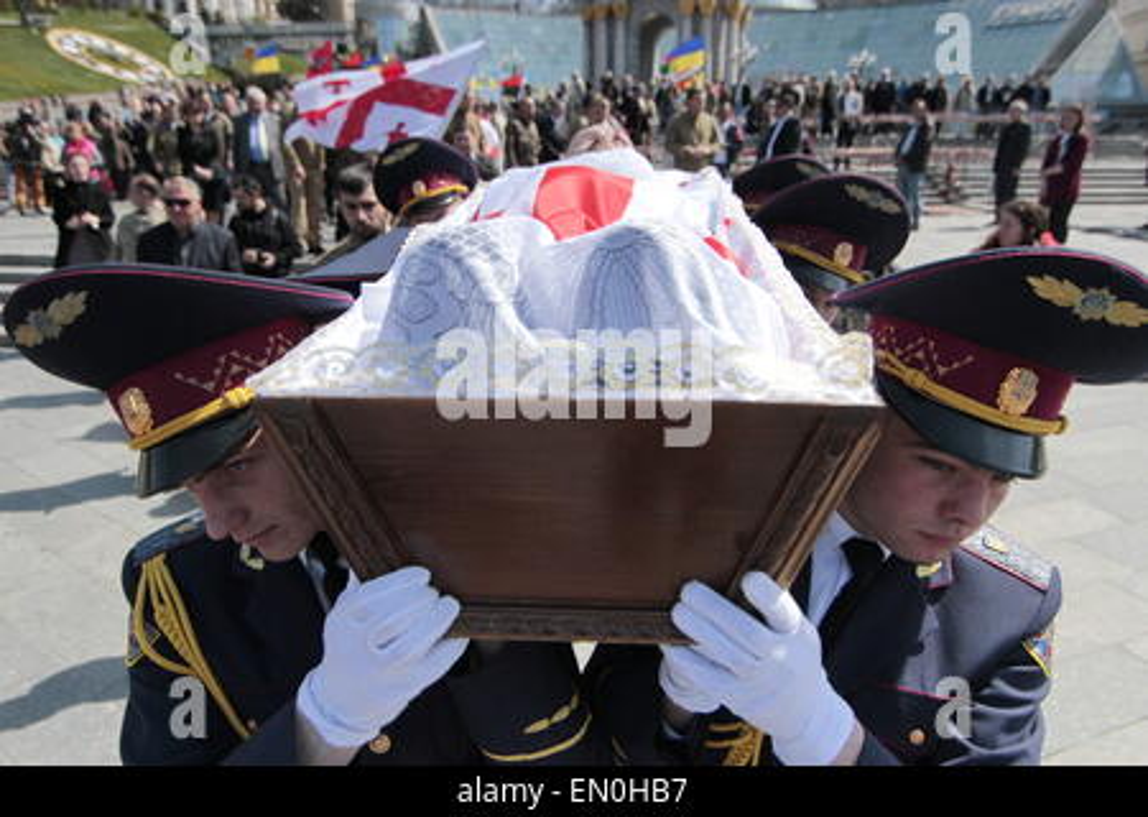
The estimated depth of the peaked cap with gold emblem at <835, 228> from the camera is 2.3 m.
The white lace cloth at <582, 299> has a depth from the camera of 1.1 m.
